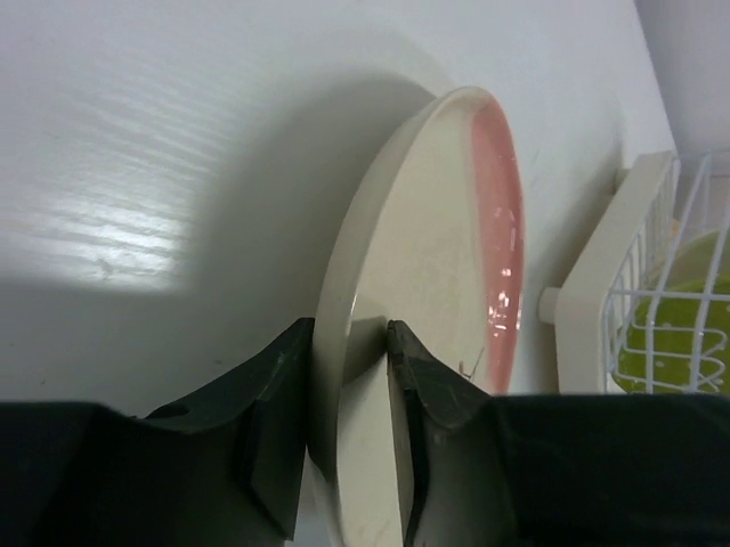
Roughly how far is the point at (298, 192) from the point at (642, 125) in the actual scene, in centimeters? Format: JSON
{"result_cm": 58.0}
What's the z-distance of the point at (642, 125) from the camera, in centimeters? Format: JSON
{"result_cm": 56.4}
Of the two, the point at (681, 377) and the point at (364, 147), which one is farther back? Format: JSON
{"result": "point at (681, 377)"}
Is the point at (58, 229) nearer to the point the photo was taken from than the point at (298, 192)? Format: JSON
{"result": true}
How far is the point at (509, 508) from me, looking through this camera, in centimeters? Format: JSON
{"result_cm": 3.5}
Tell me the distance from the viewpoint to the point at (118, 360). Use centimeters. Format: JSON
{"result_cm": 11.0}
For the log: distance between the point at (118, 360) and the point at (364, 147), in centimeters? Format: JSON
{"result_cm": 10.9}
